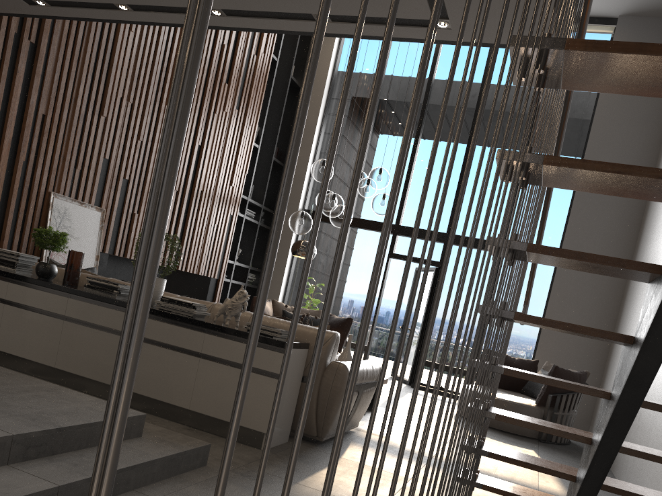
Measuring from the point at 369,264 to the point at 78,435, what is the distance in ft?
25.3

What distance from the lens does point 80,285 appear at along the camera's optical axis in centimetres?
470

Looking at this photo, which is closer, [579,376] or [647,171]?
[647,171]

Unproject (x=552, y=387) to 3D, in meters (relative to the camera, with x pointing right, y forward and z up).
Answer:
(2.50, 6.47, -1.56)

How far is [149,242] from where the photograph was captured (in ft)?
0.86

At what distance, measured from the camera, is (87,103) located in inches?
238

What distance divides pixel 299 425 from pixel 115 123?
21.3 ft

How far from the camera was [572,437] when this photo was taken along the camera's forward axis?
2.48 meters

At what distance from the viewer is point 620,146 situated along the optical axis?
28.6 ft

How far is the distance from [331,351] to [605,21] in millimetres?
7664

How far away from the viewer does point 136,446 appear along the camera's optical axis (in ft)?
8.86

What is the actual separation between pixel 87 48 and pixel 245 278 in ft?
15.2

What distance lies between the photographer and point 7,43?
5164mm

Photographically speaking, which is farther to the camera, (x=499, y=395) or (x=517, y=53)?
(x=499, y=395)

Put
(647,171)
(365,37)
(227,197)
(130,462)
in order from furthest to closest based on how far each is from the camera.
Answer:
(227,197) > (365,37) > (130,462) > (647,171)

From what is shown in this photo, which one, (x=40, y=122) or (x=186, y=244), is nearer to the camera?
(x=40, y=122)

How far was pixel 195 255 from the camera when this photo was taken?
8.06 metres

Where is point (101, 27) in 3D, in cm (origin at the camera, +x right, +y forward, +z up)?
(-221, 611, 209)

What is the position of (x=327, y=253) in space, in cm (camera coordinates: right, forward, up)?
(-6, 1025, -10)

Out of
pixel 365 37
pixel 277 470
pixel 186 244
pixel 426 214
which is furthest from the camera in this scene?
pixel 426 214

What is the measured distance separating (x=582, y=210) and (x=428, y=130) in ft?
9.15

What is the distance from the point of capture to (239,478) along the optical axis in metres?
2.92

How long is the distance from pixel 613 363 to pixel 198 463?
20.5 feet
